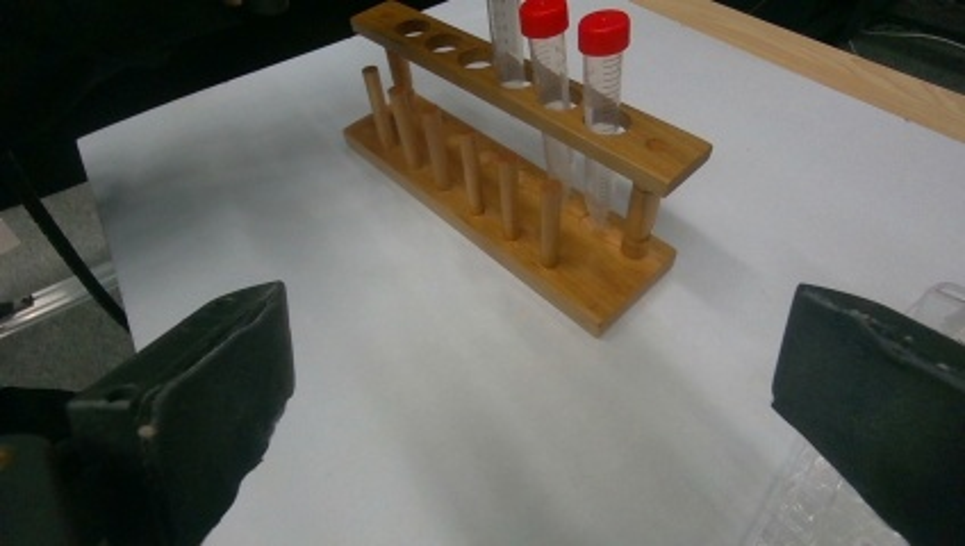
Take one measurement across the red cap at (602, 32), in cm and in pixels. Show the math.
True span ≈ 2.0 cm
Edges: (579, 32), (629, 32)
Span in pixels = 629 − 579 = 50 px
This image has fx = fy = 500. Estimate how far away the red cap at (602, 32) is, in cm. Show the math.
Depth = focal length × true span / span in pixels = 500 × 2.0 / 50 = 20.0 cm
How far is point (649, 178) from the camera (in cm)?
20.9
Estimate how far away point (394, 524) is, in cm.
20.8
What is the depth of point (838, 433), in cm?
7.4
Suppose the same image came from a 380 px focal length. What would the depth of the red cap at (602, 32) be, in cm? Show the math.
Depth = focal length × true span / span in pixels = 380 × 2.0 / 50 = 15.2 cm
